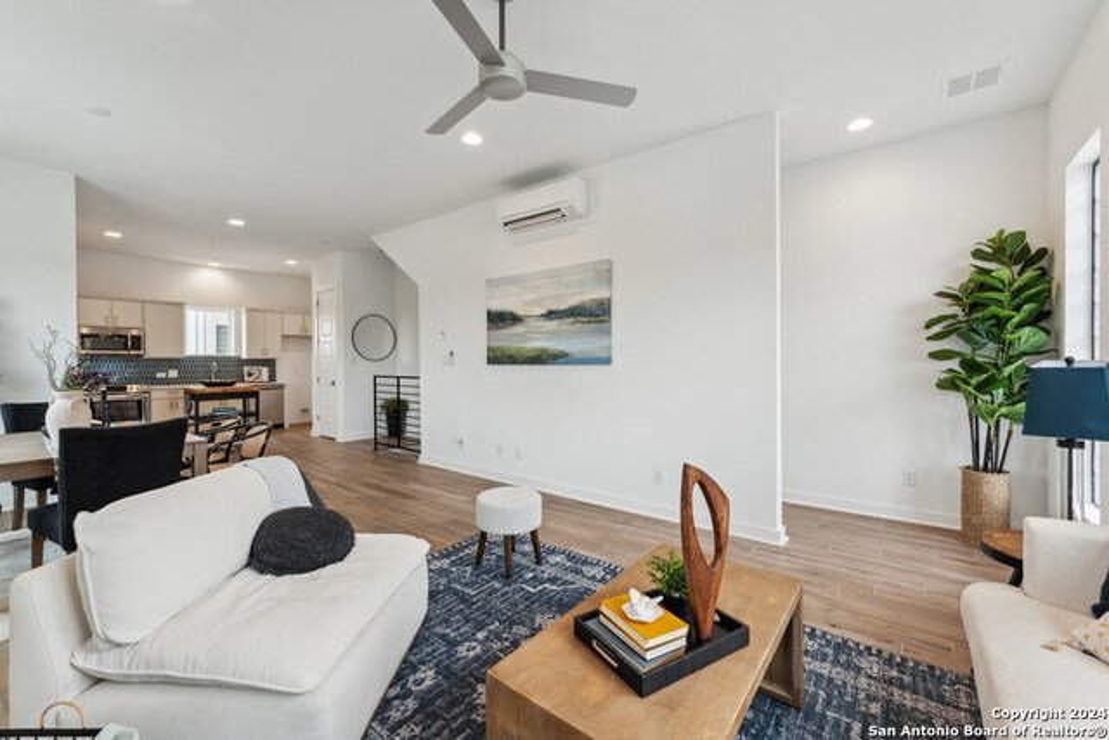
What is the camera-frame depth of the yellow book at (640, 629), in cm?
127.2
